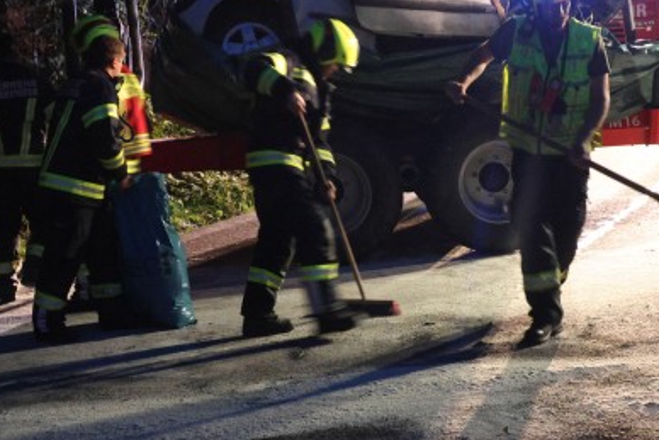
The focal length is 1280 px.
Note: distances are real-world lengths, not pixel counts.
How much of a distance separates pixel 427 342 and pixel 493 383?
100 centimetres

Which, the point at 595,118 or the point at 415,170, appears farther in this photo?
the point at 415,170

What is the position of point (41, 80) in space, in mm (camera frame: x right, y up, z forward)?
(-1853, 895, 8374)

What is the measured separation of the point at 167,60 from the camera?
9140mm

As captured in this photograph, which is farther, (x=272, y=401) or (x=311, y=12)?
(x=311, y=12)

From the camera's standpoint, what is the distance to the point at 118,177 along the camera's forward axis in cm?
720

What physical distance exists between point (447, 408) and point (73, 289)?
13.8ft

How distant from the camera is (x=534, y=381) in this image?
17.6ft

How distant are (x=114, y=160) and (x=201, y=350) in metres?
1.21

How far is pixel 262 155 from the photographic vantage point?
6.77m

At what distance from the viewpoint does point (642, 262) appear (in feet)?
26.8

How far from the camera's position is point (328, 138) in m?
8.94

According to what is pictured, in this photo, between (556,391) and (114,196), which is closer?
(556,391)

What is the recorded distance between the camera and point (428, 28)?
9.06 meters

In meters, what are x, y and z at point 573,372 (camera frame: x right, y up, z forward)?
(1.06, -0.66, 5.47)

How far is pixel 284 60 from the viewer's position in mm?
6821

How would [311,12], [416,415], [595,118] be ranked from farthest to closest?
[311,12] → [595,118] → [416,415]

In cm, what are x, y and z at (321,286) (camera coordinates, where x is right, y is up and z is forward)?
(-4, -35, 673)

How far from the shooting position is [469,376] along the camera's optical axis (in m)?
5.57

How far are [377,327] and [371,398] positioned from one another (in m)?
1.55

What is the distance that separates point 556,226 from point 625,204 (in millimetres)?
4513

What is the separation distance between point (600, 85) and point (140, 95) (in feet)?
8.77

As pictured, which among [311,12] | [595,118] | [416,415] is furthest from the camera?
[311,12]
